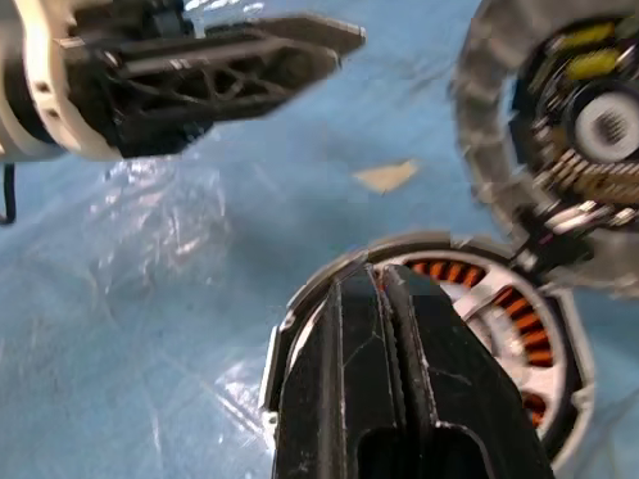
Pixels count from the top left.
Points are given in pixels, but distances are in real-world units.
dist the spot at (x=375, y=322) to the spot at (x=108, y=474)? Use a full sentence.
Between the spot at (x=375, y=322) and the spot at (x=108, y=474), the distance is 164 mm.
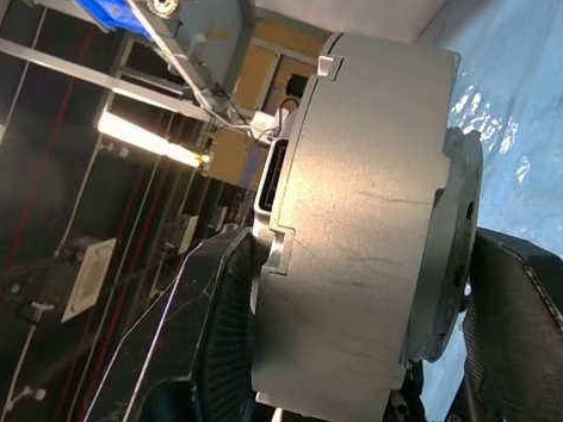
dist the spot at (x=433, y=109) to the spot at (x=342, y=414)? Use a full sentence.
Between the spot at (x=433, y=109) and the spot at (x=342, y=414), the distance is 61 mm.
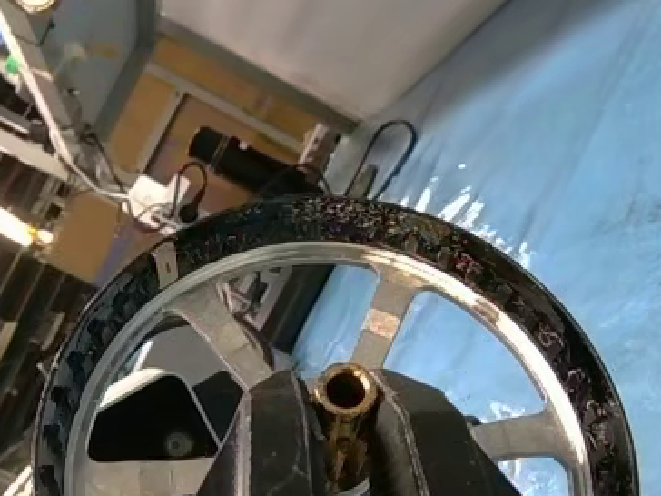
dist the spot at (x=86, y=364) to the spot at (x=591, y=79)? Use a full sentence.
Between the spot at (x=86, y=364) and the spot at (x=591, y=79), the distance is 492 mm.
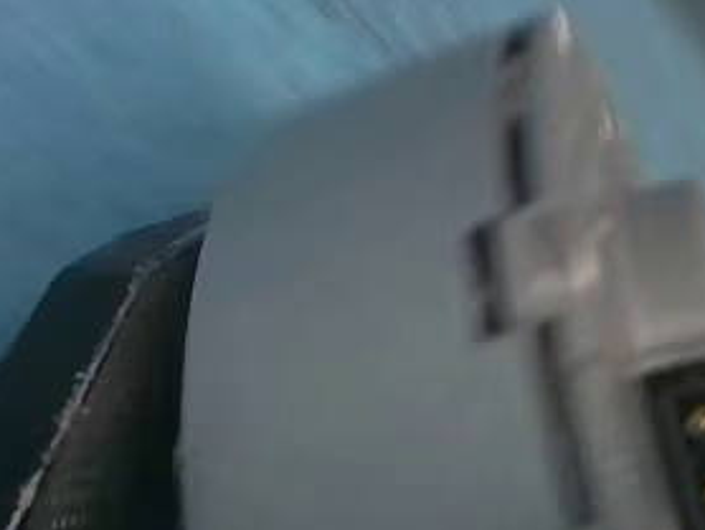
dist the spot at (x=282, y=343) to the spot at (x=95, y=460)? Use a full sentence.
Between the spot at (x=282, y=343) and the spot at (x=95, y=460), the distance is 15 mm.
